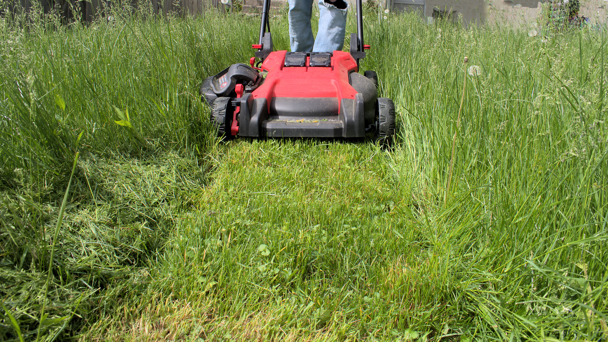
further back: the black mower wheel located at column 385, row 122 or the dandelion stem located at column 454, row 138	The black mower wheel
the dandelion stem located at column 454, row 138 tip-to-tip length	0.32m
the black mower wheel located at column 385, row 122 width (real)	0.06m
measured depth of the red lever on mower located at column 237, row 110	1.57m
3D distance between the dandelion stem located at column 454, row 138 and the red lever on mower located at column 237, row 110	0.84m
